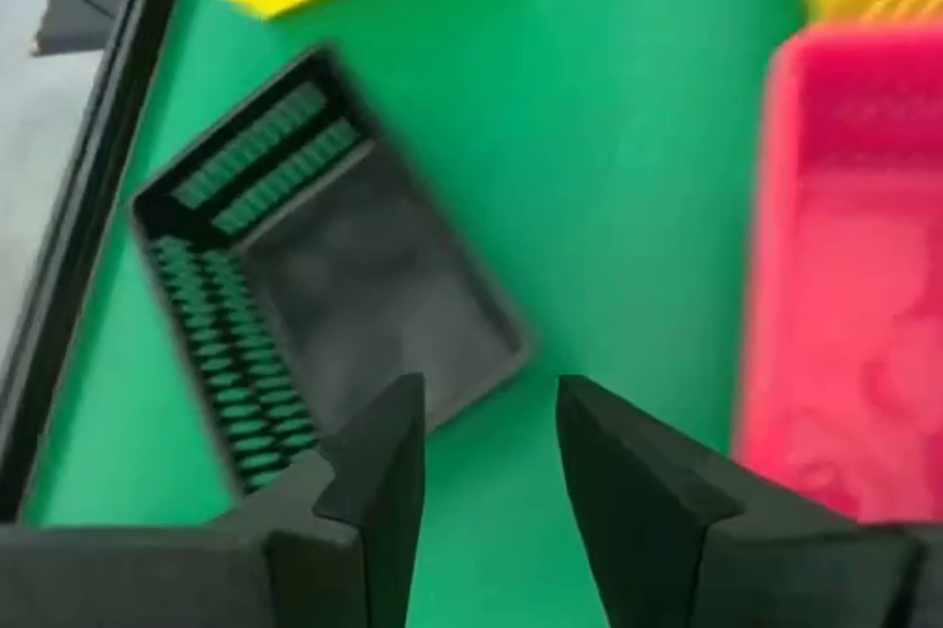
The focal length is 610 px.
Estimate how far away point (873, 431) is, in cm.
19.6
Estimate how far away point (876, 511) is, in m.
0.186
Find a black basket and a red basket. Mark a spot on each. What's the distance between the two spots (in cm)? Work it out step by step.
Black basket: at (330, 295), depth ~ 27.8 cm
Red basket: at (889, 412), depth ~ 19.5 cm
Difference in the image plane ~ 20.2 cm
Depth difference = 27.8 - 19.5 = 8.3 cm
Distance = sqrt(difference in the image plane**2 + depth difference**2) = sqrt(20.2**2 + 8.3**2) = 21.8 cm
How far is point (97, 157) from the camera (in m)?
0.346
